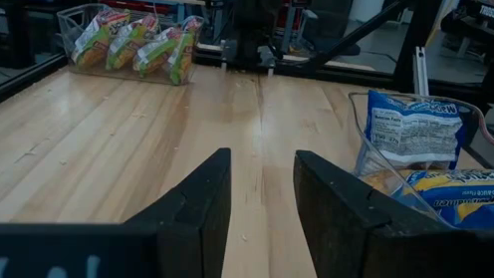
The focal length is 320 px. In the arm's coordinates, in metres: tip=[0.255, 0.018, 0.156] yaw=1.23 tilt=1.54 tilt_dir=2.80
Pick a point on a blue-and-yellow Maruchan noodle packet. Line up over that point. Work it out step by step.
Blue-and-yellow Maruchan noodle packet: at (449, 187)
Going straight down, the gripper lands: below the picture
Error right in the picture ≈ 0.190 m
Error up in the picture ≈ 0.145 m
Picture right, in the arm's axes = (cos(yaw), sin(yaw)) = (cos(1.23), sin(1.23)) = (0.334, 0.942)
Picture up, in the arm's axes = (-sin(yaw), cos(yaw)) = (-0.942, 0.334)
Move = error right · picture right + error up · picture up = 0.190 · (0.334, 0.942) + 0.145 · (-0.942, 0.334) = (-0.073, 0.227) m
Goal = tip + move = (0.255, 0.018) + (-0.073, 0.227) = (0.182, 0.245) m
Distance to move = √((-0.073)² + 0.227²) = 0.238 m
Lined up before the move (within 0.02 m)? 0.238 ≥ 0.02, so no
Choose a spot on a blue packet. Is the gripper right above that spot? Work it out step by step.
Blue packet: at (416, 131)
Going straight down, the gripper lands: below the picture
Error right in the picture ≈ 0.203 m
Error up in the picture ≈ 0.236 m
Picture right, in the arm's axes = (cos(yaw), sin(yaw)) = (cos(1.23), sin(1.23)) = (0.334, 0.942)
Picture up, in the arm's axes = (-sin(yaw), cos(yaw)) = (-0.942, 0.334)
Move = error right · picture right + error up · picture up = 0.203 · (0.334, 0.942) + 0.236 · (-0.942, 0.334) = (-0.155, 0.270) m
Goal = tip + move = (0.255, 0.018) + (-0.155, 0.270) = (0.100, 0.288) m
Distance to move = √((-0.155)² + 0.270²) = 0.311 m
Lined up (within 0.02 m)? 0.311 ≥ 0.02, so no
